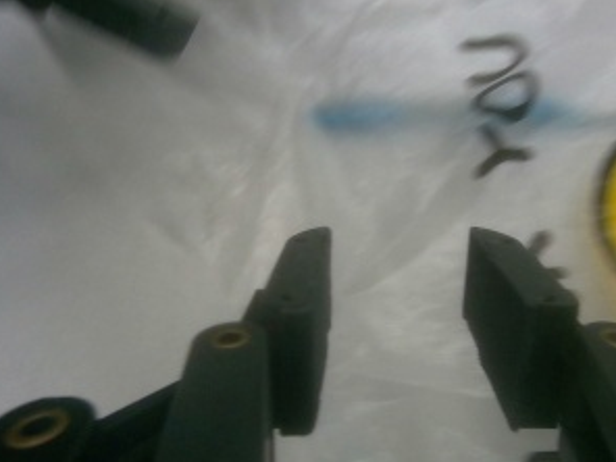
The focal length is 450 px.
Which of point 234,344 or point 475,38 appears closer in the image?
point 234,344

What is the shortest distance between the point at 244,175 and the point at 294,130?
34mm

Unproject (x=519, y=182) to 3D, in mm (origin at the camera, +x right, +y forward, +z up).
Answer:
(93, 189, 22)

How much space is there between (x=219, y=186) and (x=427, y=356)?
0.395 feet

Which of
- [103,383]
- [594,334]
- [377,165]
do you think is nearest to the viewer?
[594,334]

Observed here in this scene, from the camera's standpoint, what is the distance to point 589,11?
229mm

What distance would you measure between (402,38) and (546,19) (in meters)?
0.078

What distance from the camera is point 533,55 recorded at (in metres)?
0.221

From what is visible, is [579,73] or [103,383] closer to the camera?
[103,383]

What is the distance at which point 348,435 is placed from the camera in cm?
15.7

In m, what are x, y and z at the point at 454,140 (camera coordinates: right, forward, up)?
(0.069, 0.207, 0.043)

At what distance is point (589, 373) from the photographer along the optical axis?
63 mm

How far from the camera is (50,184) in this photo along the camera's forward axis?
231 mm

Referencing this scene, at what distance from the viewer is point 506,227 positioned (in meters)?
0.181

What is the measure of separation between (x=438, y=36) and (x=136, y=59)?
0.553ft

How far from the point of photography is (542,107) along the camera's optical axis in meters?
0.204

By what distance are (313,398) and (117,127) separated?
210 mm

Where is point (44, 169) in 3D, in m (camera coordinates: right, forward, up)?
(-0.128, 0.236, 0.030)

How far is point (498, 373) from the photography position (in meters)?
0.084

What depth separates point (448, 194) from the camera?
0.194 meters

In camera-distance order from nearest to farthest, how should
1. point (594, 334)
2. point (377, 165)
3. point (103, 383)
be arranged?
point (594, 334)
point (103, 383)
point (377, 165)

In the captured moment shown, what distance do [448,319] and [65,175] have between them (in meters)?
0.192

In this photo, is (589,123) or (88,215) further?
(88,215)
